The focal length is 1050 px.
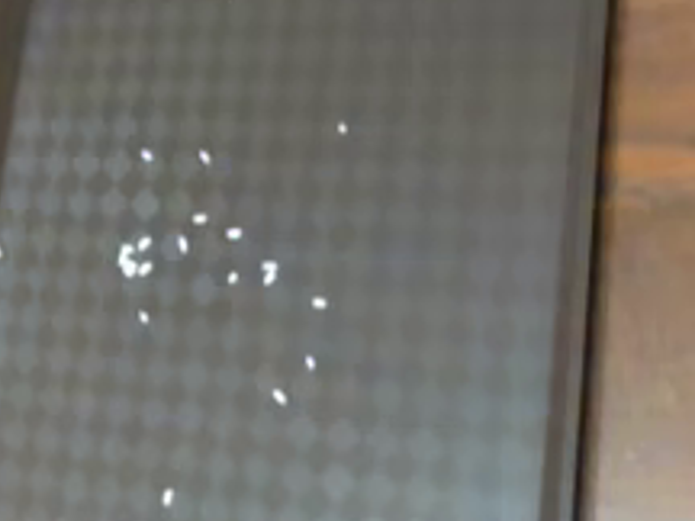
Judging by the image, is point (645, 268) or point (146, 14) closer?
point (645, 268)

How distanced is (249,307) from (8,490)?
0.466 feet

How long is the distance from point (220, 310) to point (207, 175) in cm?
5.9

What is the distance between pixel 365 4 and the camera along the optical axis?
0.437m

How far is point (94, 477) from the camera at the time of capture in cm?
46.9

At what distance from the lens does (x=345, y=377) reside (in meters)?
0.424

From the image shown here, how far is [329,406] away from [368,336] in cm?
3.2

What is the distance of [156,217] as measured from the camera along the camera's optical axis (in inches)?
18.51

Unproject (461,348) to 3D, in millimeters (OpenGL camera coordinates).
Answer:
(45, -33, -404)

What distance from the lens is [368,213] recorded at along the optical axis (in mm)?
426

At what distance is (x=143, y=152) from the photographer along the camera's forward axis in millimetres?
478

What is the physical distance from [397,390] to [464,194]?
0.266 feet

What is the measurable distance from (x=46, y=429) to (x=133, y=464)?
0.049 meters

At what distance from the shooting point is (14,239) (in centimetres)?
50.2

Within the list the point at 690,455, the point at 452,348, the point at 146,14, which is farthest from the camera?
the point at 146,14

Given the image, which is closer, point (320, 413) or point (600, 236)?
point (600, 236)

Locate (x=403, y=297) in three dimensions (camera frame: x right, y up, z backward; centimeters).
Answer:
(2.3, -1.4, -41.7)

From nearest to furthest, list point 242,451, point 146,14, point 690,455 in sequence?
point 690,455, point 242,451, point 146,14

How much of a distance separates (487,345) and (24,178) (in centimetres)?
24.0

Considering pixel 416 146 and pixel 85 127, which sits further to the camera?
pixel 85 127

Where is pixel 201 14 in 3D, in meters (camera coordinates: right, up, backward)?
(-0.065, 0.111, -0.472)

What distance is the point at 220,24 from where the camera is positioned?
467 millimetres

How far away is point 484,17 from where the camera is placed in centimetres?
41.4
